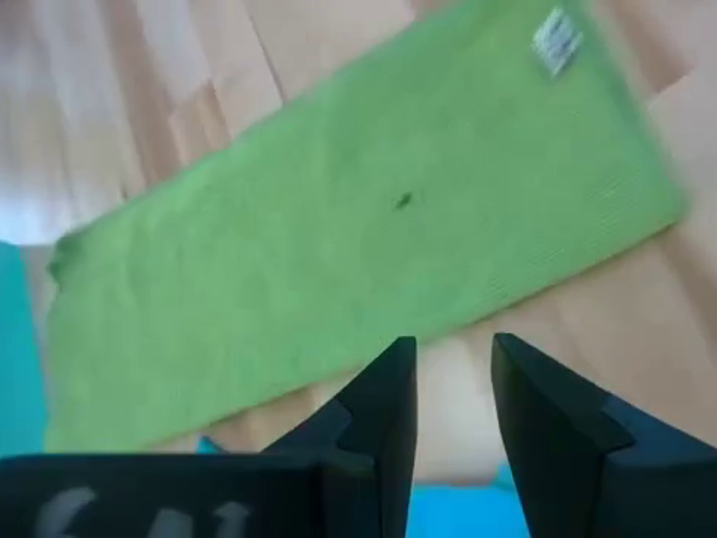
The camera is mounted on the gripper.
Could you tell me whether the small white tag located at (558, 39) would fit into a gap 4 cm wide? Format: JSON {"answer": true}
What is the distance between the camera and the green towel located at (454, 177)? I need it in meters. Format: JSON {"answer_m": 0.236}
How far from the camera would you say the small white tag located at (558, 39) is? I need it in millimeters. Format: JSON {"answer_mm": 222}
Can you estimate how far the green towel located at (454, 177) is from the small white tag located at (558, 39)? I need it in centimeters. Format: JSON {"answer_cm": 7.8}
